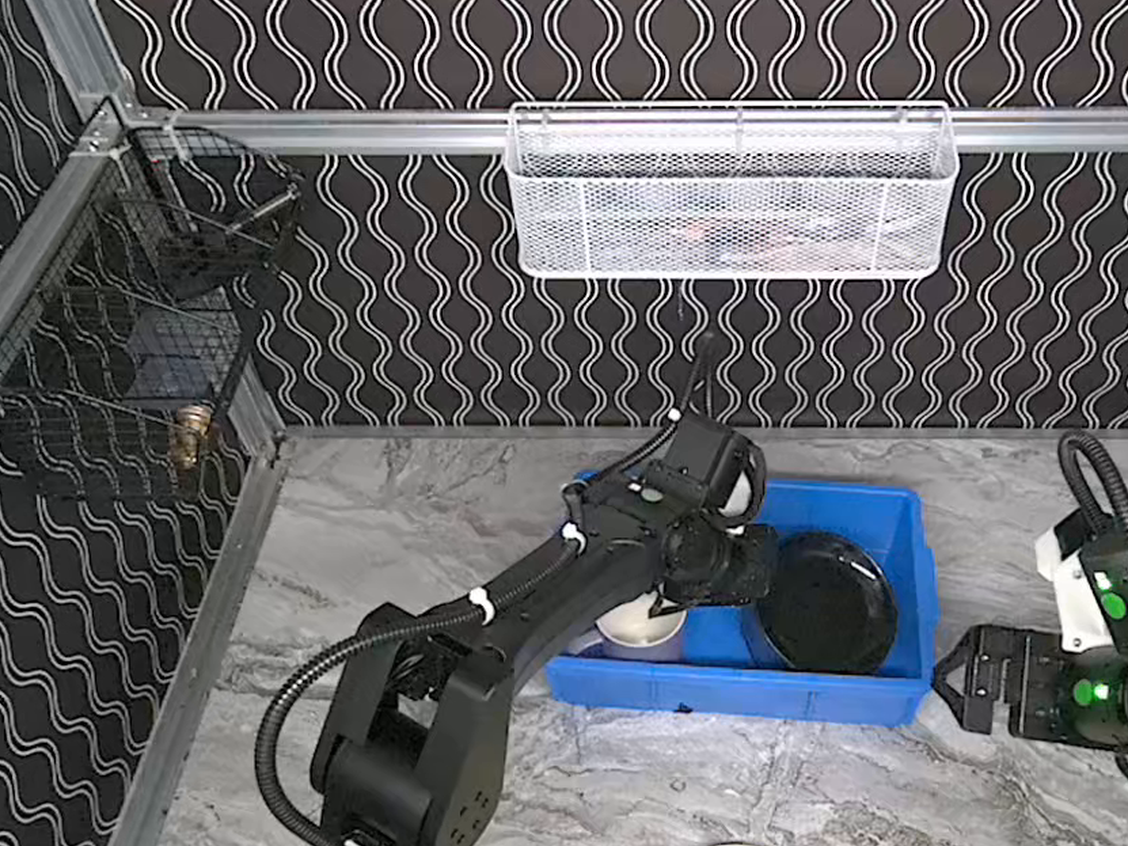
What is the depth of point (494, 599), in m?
0.58
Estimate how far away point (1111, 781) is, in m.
0.95
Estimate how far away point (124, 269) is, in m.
0.99
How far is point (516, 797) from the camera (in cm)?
93.4
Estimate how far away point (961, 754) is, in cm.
96.4
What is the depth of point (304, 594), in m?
1.08
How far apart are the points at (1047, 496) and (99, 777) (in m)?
1.02
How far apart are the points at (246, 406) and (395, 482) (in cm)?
20.9
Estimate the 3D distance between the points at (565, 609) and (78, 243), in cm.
55.9
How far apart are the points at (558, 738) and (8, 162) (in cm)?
67.0
